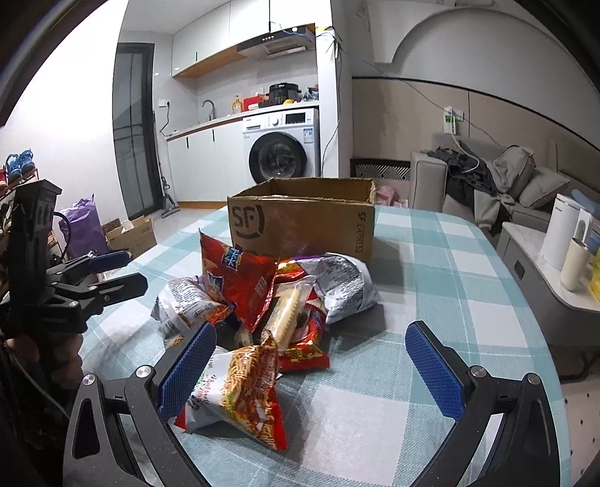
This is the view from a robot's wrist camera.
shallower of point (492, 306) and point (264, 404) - Point (264, 404)
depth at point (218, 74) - 2.35 metres
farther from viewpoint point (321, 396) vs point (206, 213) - Point (206, 213)
